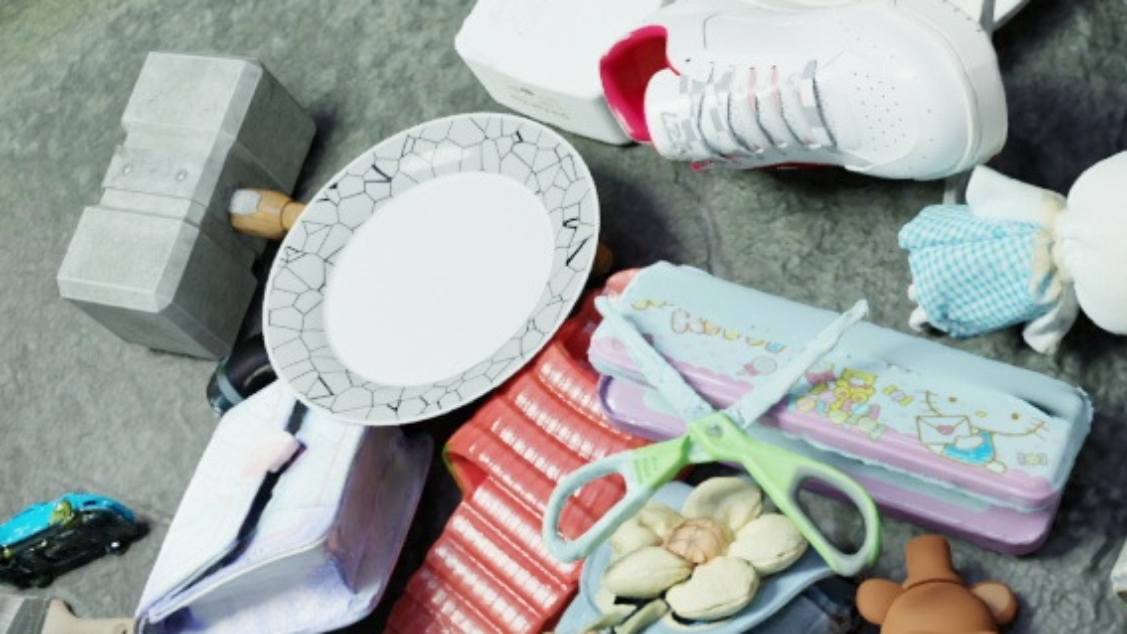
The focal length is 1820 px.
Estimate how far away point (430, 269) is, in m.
0.926
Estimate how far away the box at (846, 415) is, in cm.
80.2
